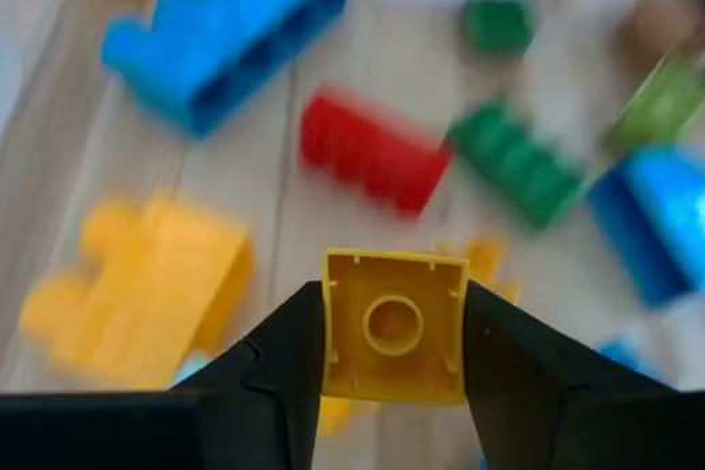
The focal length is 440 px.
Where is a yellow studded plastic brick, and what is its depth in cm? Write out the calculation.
Position in the image: (393, 291)
Opposite edges: (391, 400), (396, 252)
Apparent size = √((396 − 391)² + (400 − 252)²) = 148 px
Physical size ≈ 3.4 cm
Depth = focal length × physical size / apparent size = 440 × 3.4 / 148 = 10.1 cm
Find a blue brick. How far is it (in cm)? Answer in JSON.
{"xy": [234, 25], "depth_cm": 20.2}
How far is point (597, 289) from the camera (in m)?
0.203
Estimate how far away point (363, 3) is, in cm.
26.8
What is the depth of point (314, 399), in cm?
8.5
